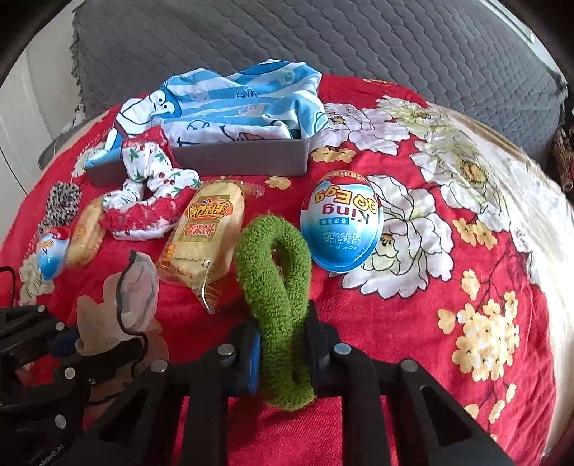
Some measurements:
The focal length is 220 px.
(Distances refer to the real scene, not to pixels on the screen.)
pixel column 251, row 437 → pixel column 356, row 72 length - 71 centimetres
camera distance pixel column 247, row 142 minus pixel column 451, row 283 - 4 centimetres
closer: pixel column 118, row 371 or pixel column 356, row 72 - Pixel column 118, row 371
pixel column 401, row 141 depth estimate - 21 centimetres
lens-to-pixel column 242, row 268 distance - 10 centimetres
